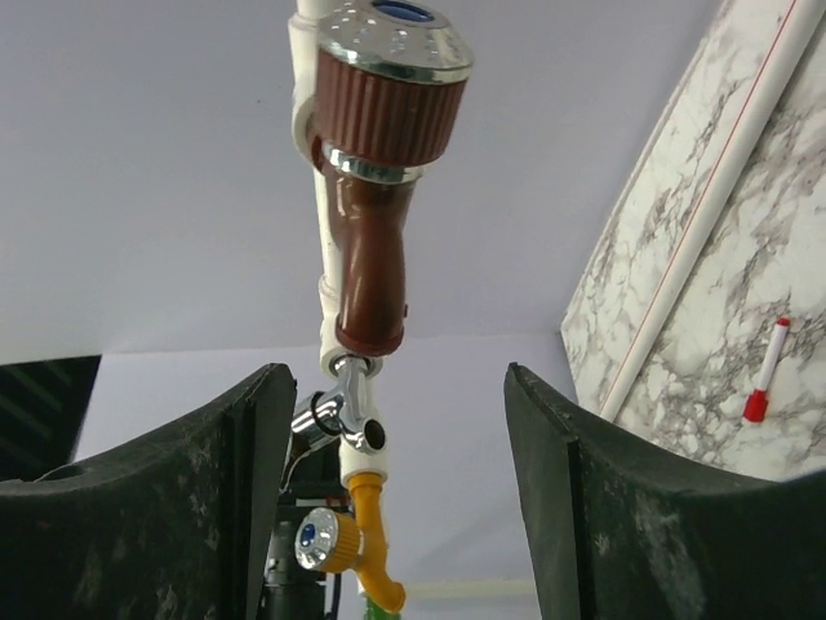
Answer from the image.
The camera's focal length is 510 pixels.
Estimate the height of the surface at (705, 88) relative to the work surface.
It's 0 millimetres up.
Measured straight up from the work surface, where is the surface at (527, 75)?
It's 182 millimetres up.
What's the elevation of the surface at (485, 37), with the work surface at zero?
Its height is 239 millimetres.
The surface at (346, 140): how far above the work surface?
It's 366 millimetres up.
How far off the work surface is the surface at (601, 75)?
It's 93 millimetres up.
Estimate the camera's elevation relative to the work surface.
It's 359 millimetres up.
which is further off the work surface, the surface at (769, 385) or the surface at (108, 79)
It's the surface at (108, 79).
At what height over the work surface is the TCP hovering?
The drop is 354 millimetres.
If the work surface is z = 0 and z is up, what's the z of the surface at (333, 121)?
It's 369 millimetres up.
